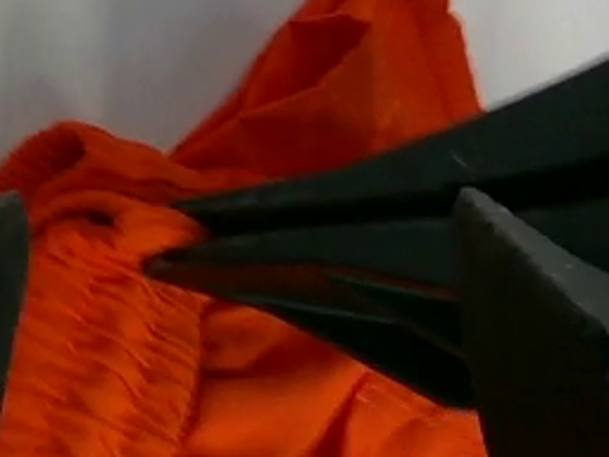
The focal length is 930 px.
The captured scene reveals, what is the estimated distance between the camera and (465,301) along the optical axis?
14.5 cm

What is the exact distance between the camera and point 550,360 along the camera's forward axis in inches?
4.19

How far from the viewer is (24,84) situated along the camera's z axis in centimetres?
18.1

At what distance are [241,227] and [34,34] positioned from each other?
5.7cm

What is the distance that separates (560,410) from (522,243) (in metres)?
0.02

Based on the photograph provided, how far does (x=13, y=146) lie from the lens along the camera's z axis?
0.592ft

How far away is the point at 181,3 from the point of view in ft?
0.70

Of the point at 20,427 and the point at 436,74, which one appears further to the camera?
the point at 436,74

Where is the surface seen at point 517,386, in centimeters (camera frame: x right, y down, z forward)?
(2.6, 1.9, 12.0)

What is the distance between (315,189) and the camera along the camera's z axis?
0.17 meters

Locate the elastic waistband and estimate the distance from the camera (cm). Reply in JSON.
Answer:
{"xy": [101, 401], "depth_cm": 19.5}

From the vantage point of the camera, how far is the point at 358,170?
17.2cm

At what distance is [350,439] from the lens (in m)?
0.26

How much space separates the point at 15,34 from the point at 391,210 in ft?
0.26

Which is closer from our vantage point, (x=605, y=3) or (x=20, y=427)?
(x=20, y=427)

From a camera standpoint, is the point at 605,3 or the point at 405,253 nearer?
the point at 405,253

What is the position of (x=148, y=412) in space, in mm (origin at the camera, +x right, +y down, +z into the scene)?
(-34, 39, 204)

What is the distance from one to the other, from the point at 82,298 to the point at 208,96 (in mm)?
62
